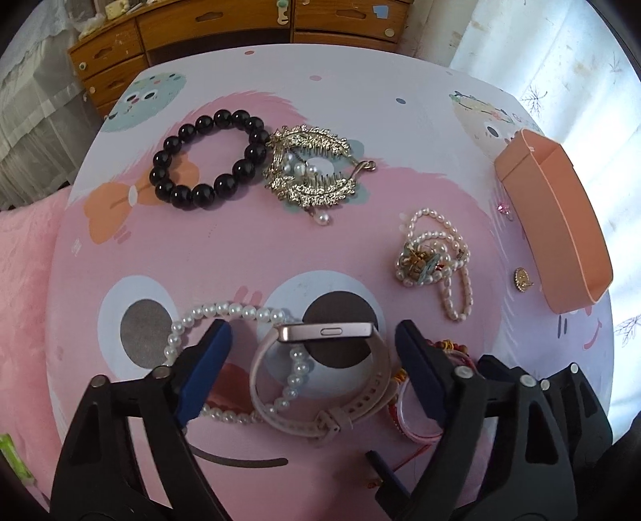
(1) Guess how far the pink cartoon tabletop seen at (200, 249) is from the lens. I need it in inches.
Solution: 5.4
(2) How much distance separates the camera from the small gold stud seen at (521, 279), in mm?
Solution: 145
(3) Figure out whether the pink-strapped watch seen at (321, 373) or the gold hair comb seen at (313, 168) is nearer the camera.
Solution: pink-strapped watch
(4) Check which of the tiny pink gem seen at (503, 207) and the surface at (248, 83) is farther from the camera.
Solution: surface at (248, 83)
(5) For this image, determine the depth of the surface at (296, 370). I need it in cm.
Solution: 11.5
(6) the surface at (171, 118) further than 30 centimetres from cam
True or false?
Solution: False.
